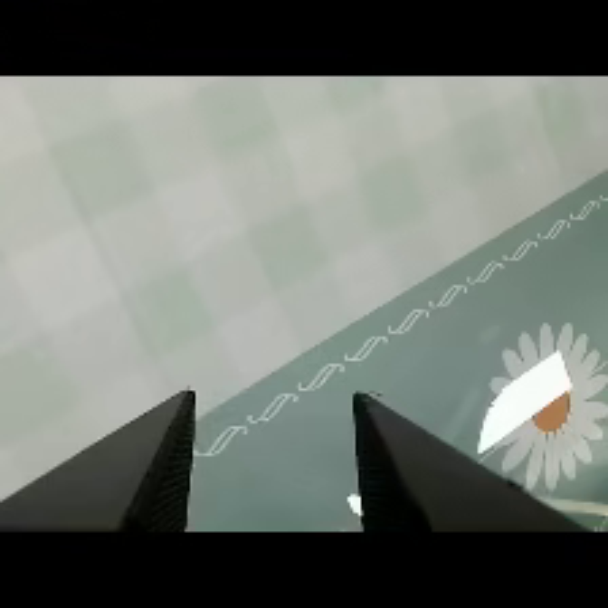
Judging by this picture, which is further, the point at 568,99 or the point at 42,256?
the point at 568,99

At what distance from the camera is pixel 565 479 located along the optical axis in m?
0.475

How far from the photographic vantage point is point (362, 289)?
1.295 ft

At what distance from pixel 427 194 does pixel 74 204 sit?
21.5cm

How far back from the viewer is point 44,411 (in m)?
0.318

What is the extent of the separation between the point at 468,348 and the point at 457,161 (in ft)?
0.402

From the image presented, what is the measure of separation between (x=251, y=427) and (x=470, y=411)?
15.9 cm

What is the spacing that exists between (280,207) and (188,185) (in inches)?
2.15

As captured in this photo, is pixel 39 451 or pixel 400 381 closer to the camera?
pixel 39 451

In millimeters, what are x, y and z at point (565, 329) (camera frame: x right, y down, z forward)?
(204, 11, 470)

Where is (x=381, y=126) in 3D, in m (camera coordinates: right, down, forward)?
(0.059, -0.114, 0.393)

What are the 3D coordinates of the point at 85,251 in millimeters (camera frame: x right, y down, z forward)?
(-98, -31, 323)

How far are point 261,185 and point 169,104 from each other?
0.065 m

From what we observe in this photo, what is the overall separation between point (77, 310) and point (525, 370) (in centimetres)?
30.4

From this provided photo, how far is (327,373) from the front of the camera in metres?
0.387

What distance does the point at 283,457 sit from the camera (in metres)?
0.376

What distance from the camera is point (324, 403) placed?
0.387 metres

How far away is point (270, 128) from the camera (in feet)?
1.188

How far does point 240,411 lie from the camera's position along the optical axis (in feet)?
1.191

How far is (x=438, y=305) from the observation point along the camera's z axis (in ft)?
1.378

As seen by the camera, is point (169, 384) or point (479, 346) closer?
point (169, 384)
